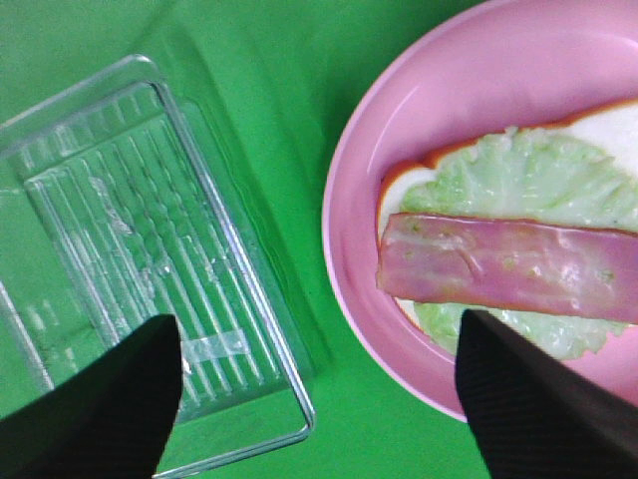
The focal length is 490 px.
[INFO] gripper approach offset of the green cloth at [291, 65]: 6.6 in
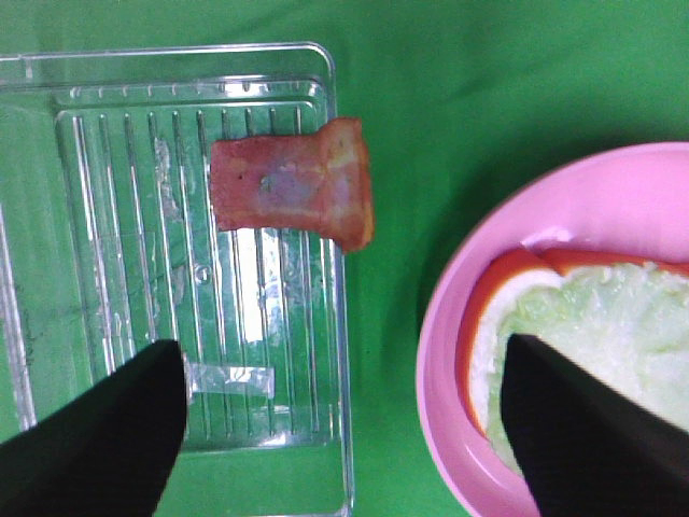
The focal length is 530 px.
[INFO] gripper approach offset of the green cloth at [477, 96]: 5.9 in
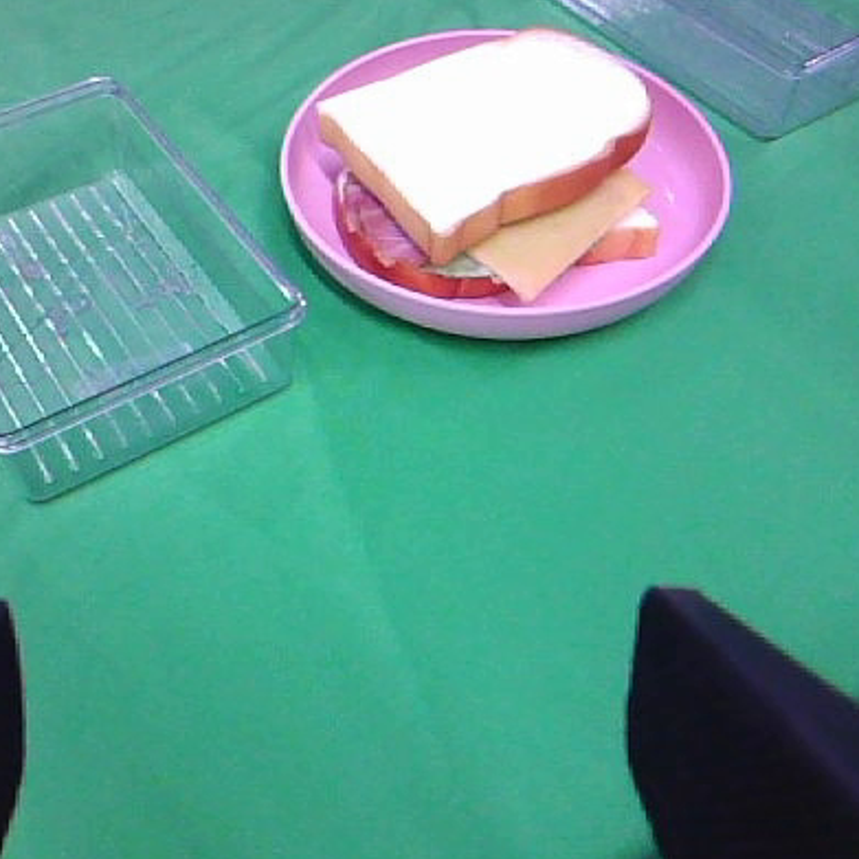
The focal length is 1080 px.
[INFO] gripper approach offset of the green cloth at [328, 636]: 9.2 in
